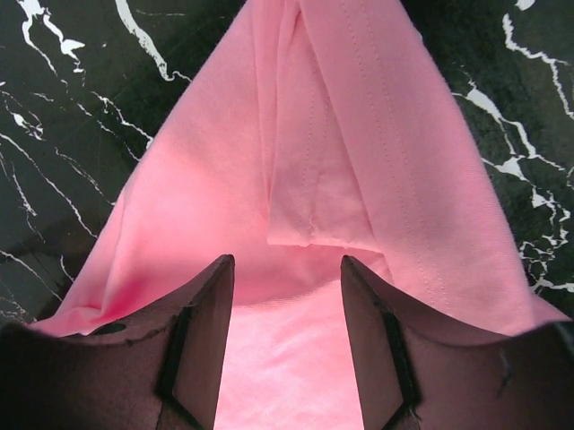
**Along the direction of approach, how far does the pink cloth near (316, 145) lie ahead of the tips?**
4.3 cm or so.

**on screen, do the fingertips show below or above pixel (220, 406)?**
In the photo, the fingertips are above pixel (220, 406).

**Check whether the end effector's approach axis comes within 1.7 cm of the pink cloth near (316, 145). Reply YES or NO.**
NO

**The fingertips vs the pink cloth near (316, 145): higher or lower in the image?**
The fingertips are lower in the image.

